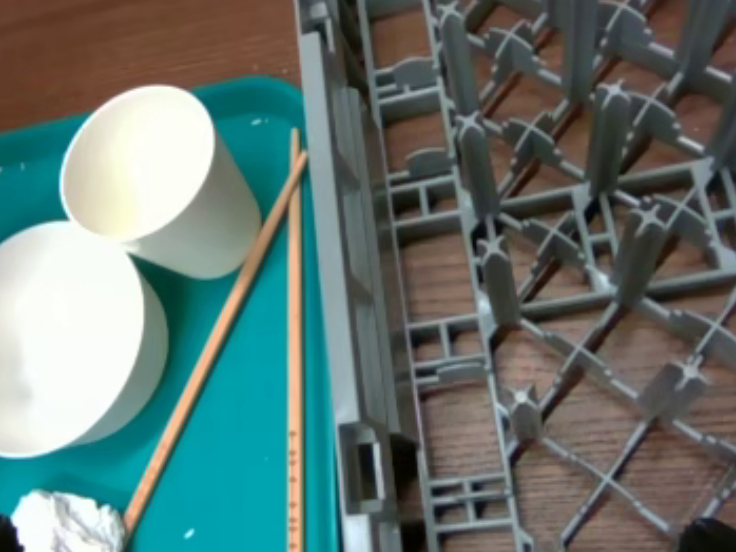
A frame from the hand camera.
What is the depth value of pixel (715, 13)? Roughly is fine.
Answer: 29 centimetres
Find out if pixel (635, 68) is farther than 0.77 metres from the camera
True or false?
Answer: false
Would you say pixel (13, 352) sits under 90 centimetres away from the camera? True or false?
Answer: true
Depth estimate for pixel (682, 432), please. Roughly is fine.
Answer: 28 centimetres
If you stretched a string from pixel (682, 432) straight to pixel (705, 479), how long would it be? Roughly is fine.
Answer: 2 centimetres
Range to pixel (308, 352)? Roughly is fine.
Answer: 34 centimetres
